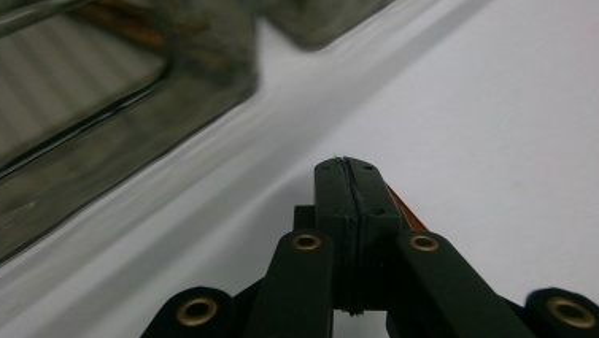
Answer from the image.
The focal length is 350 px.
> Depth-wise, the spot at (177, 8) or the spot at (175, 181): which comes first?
the spot at (177, 8)
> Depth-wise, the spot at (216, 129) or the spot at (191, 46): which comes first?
the spot at (191, 46)
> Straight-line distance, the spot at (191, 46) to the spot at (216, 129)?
~3.8 cm
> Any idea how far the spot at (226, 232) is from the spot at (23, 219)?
~5.4 cm
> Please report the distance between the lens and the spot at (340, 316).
~9.5 cm
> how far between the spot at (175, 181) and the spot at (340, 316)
~6.8 cm
